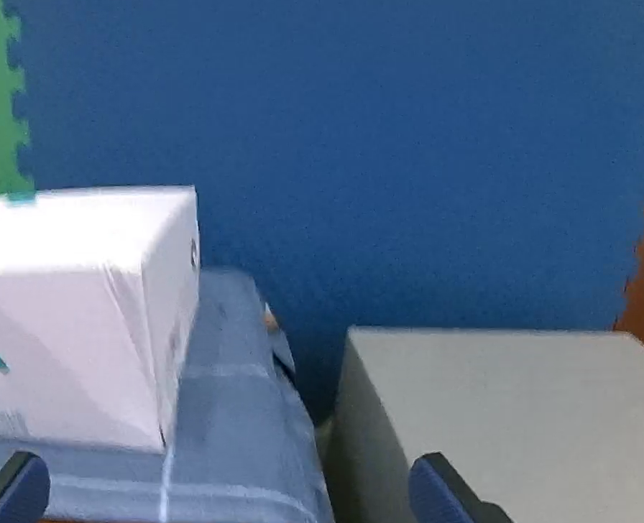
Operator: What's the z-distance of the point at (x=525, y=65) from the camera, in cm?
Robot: approx. 52.4 centimetres
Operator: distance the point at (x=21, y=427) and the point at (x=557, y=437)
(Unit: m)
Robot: approx. 0.408 metres
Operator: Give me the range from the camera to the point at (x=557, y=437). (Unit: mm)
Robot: approx. 324 millimetres
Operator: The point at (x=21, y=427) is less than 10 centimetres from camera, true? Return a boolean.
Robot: false
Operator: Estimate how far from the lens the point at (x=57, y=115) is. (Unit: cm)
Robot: approx. 46.1 centimetres
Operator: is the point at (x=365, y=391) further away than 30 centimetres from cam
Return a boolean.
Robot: true
